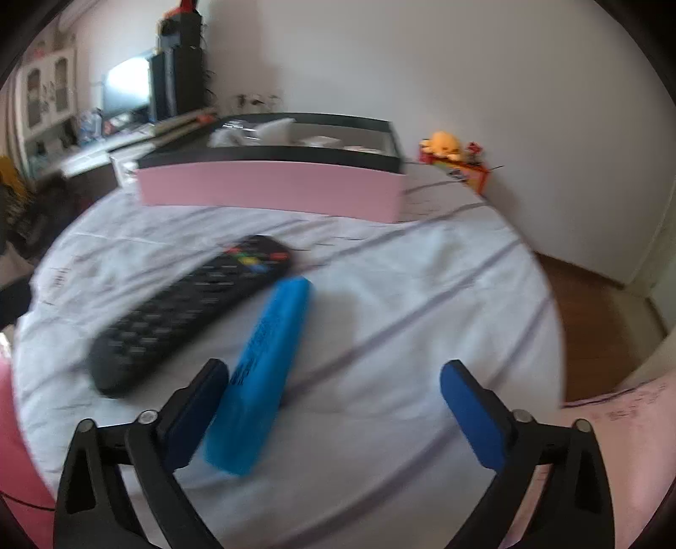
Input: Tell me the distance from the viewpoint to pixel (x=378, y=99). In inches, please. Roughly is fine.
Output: 39 in
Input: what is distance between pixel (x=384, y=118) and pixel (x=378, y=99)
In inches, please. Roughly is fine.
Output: 4 in
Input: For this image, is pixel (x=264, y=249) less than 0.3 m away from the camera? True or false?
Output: True
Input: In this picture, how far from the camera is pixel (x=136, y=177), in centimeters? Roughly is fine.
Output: 20 cm
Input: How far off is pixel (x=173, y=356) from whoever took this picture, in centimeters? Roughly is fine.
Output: 11 cm
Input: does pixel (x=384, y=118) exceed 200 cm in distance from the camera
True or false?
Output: False
